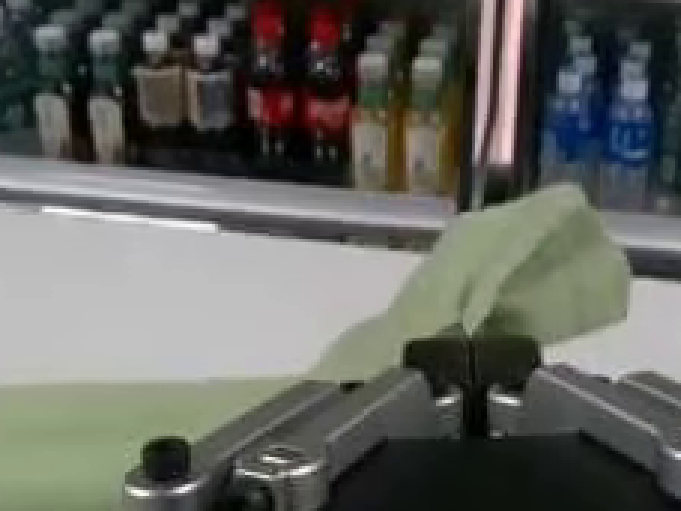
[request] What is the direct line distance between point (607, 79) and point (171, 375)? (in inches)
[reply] 40.5 in
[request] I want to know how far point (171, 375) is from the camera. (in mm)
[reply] 375 mm
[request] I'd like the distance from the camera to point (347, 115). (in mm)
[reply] 1310 mm
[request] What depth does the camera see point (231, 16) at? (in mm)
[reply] 1384 mm
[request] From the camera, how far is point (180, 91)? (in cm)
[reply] 133.8 cm
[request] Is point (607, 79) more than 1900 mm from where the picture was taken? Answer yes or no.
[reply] no
